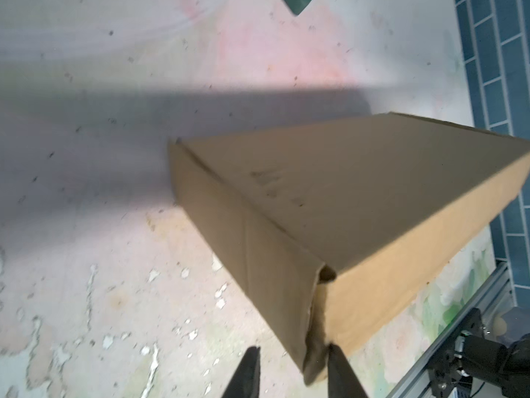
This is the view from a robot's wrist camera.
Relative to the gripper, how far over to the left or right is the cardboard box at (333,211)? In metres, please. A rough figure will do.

I'd say 0.02 metres to the right.

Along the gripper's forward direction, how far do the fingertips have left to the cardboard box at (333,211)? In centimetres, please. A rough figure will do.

4 centimetres from the fingertips.

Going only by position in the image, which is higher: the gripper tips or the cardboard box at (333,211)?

The cardboard box at (333,211) is higher in the image.

